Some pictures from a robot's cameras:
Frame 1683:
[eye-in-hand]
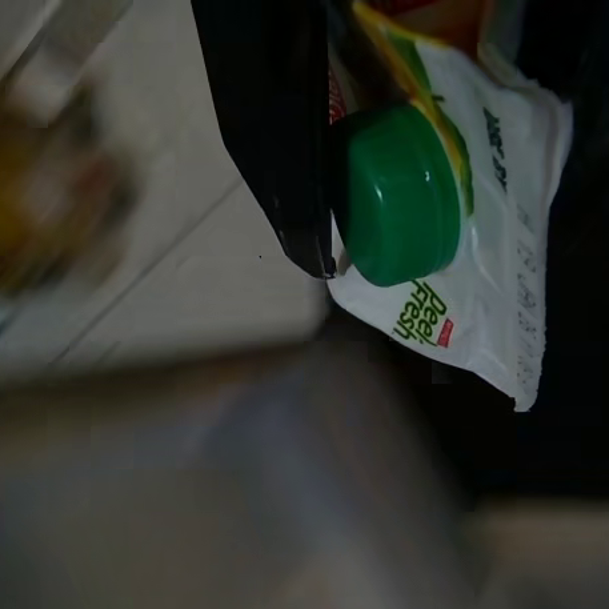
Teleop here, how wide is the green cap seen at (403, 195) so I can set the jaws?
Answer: 1.8cm
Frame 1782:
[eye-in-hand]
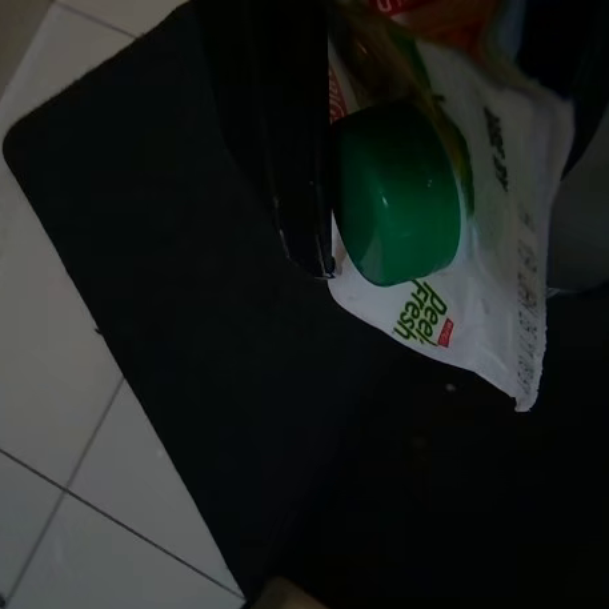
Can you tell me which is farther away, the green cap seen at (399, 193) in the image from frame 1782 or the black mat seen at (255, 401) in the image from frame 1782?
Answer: The black mat
